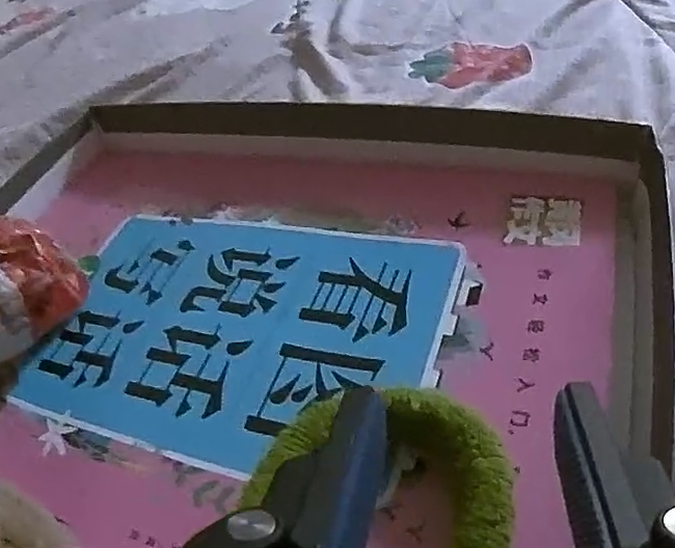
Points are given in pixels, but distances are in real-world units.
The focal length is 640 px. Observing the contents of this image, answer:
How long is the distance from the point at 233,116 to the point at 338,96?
0.072 meters

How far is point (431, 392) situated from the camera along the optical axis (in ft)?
0.570

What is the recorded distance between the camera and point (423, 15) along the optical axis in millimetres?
417

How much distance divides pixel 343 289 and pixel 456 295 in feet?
0.141

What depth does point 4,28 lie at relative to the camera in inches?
23.02

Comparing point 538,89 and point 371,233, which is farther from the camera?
point 538,89

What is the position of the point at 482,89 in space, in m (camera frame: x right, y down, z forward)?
(0.079, -0.103, 0.339)

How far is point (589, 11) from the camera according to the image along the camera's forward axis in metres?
0.384

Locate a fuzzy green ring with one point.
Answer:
[482, 511]

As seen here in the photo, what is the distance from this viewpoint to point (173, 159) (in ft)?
1.093

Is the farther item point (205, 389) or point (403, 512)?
point (205, 389)

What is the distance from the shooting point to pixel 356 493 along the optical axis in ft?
0.304

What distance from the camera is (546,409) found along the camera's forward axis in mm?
183

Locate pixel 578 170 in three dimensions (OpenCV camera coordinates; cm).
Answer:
(10.3, -4.4, 25.8)

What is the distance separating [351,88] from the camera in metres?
0.363

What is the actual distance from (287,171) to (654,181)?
0.168 metres

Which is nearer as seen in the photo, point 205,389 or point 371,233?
point 205,389

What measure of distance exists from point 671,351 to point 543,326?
0.056 meters
